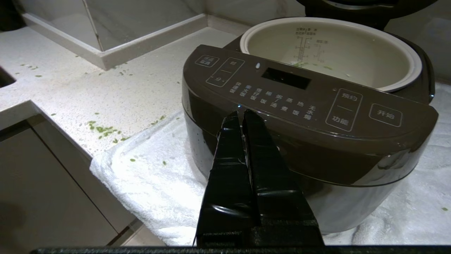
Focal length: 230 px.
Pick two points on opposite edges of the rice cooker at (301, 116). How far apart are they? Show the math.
Physical size ≈ 21.1 cm
Edge pixels: (185, 116), (437, 116)
Apparent size = 437 - 185 = 252 px
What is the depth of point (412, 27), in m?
0.505
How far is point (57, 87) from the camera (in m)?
0.543
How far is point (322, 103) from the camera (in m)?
0.182
